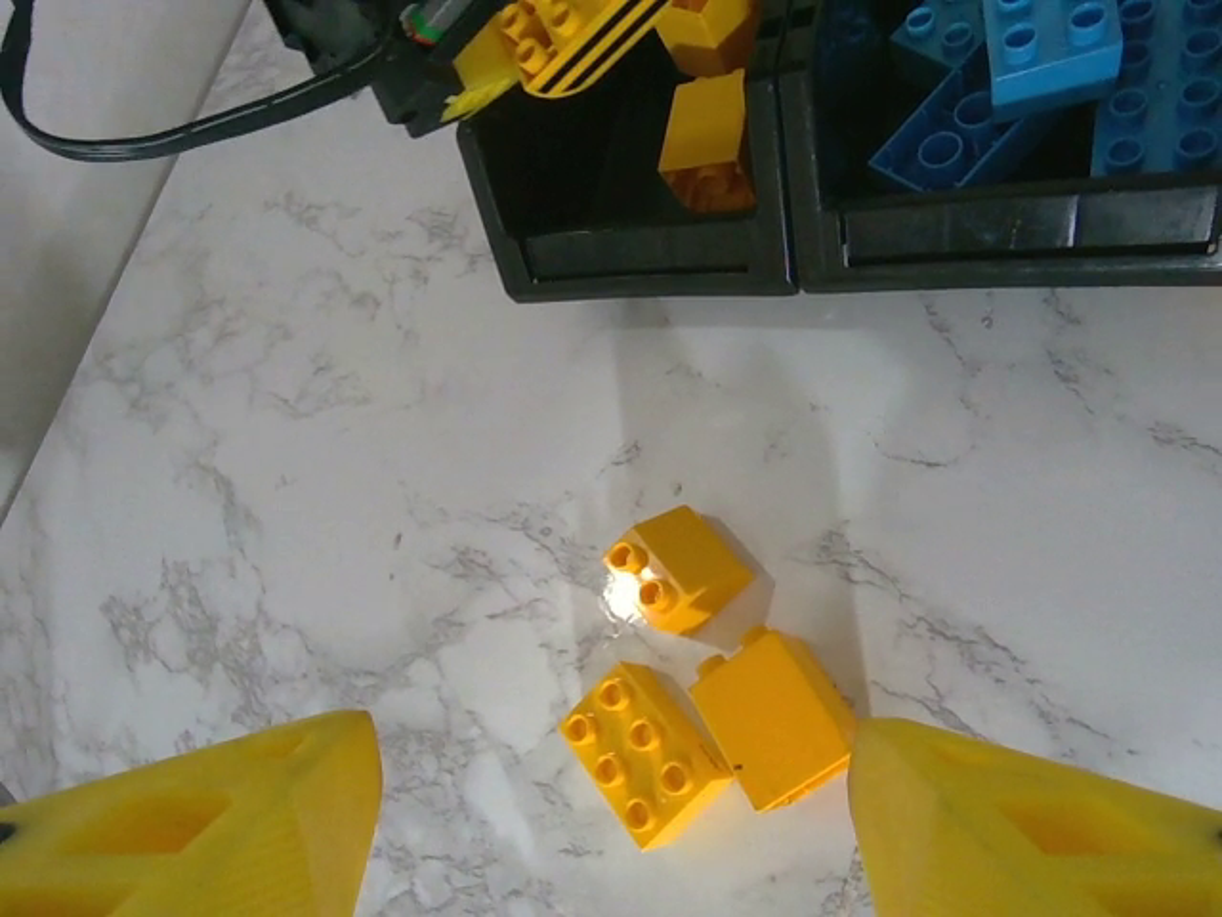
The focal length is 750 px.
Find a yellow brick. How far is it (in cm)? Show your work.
Pixel: (676, 568)
Edge pixels: (634, 528), (711, 615)
Span in the image = √((711 − 634)² + (615 − 528)²) = 116 px
Actual span ≈ 3.8 cm
Depth = focal length × actual span / span in the image = 750 × 3.8 / 116 = 24.6 cm
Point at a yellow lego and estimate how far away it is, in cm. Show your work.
Pixel: (655, 772)
Edge pixels: (594, 688), (691, 818)
Span in the image = √((691 − 594)² + (818 − 688)²) = 162 px
Actual span ≈ 4.8 cm
Depth = focal length × actual span / span in the image = 750 × 4.8 / 162 = 22.2 cm
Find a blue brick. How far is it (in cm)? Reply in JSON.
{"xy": [1054, 48], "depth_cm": 19.5}
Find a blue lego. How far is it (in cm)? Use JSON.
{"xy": [1159, 123], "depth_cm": 18.9}
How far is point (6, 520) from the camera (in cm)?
51.6
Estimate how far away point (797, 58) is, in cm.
19.5
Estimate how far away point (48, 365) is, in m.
0.579
